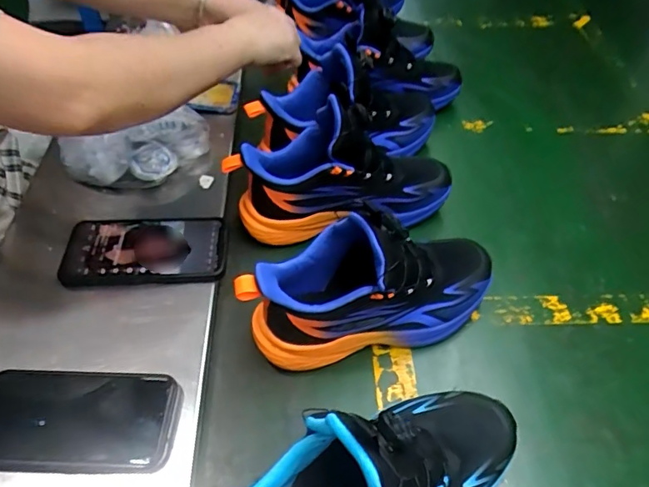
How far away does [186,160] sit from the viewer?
0.619 metres

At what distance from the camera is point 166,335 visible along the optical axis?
46.8 cm

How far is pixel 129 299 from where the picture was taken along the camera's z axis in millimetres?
499

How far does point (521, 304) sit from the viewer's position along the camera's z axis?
52.4 centimetres

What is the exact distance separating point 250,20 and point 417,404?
46.1cm

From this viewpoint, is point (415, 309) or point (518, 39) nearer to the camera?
point (415, 309)

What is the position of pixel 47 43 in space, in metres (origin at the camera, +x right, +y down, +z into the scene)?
(-0.214, -0.154, 0.385)

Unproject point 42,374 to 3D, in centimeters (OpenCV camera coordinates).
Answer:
(-24.9, 11.5, 44.0)

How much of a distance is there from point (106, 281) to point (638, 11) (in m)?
1.358

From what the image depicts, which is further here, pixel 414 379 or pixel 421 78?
pixel 421 78

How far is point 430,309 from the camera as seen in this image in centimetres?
46.8

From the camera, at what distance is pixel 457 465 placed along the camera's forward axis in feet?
1.187

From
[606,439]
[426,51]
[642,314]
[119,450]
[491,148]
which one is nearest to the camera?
[119,450]

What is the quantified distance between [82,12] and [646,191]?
0.813 meters

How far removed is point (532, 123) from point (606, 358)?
1.227ft

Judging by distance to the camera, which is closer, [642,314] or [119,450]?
[119,450]

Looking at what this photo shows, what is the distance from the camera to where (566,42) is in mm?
836

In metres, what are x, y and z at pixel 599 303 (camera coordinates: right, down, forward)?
(0.292, 0.064, 0.529)

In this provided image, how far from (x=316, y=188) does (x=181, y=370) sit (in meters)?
0.220

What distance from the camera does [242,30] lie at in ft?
1.827

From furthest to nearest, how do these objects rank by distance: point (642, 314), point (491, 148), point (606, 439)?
point (491, 148) > point (642, 314) > point (606, 439)

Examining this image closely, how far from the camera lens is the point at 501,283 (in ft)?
1.755

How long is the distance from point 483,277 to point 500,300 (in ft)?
0.163
